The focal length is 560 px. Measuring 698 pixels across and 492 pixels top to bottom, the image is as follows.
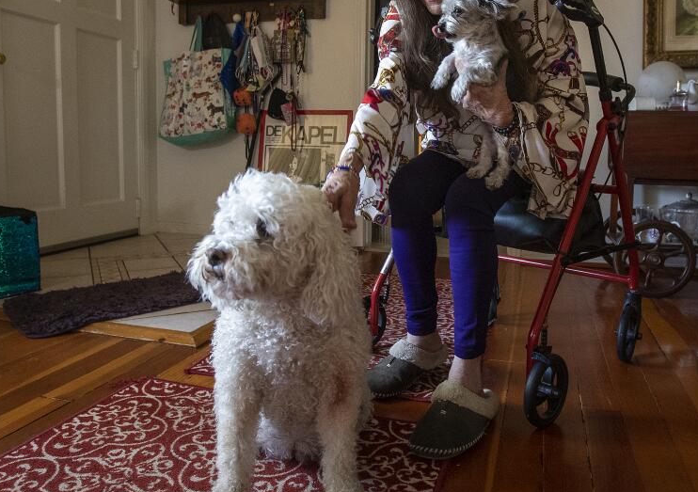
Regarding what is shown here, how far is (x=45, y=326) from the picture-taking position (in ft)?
6.11

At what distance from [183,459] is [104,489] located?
146 mm

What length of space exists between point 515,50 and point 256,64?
2.44 metres

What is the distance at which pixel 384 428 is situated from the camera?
127cm

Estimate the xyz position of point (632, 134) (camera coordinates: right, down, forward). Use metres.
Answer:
(1.29, -0.51, 2.48)

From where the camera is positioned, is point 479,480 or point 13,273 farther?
point 13,273

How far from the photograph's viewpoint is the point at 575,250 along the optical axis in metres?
1.30

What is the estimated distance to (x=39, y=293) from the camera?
2.20m

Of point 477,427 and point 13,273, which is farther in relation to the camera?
point 13,273

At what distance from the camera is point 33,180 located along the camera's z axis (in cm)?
287

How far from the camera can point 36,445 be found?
3.87ft

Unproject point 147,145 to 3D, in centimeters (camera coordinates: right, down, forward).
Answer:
(-133, -68, 366)

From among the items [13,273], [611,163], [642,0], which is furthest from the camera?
[642,0]

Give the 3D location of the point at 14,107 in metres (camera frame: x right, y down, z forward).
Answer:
(-1.65, -0.69, 2.71)

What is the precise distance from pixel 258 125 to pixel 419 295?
236 cm

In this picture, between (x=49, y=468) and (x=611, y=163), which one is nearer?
(x=49, y=468)

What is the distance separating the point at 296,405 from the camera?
38.1 inches

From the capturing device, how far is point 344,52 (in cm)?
325

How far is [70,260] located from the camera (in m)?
2.88

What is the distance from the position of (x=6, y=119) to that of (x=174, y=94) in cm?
101

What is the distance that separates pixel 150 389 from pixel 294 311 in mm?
730

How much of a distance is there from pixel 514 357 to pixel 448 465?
644 millimetres

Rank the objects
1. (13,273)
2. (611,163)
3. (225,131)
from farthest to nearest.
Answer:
(225,131), (13,273), (611,163)
